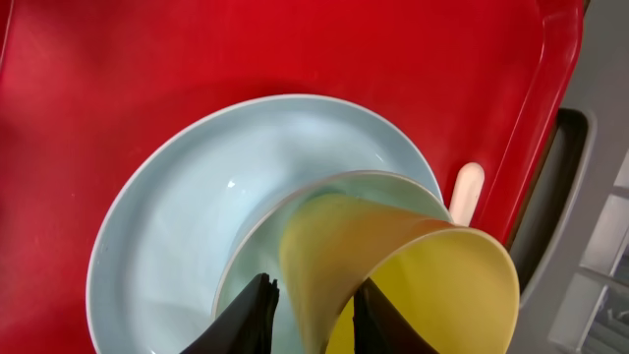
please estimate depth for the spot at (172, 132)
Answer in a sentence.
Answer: That's 14.5 cm.
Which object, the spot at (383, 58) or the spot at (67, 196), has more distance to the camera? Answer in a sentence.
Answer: The spot at (383, 58) sits farther back.
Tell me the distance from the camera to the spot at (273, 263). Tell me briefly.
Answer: 16.9 cm from the camera.
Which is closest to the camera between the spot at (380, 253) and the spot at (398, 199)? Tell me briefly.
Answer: The spot at (380, 253), by the look of it.
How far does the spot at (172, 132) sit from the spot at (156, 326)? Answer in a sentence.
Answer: The distance is about 9.7 cm.
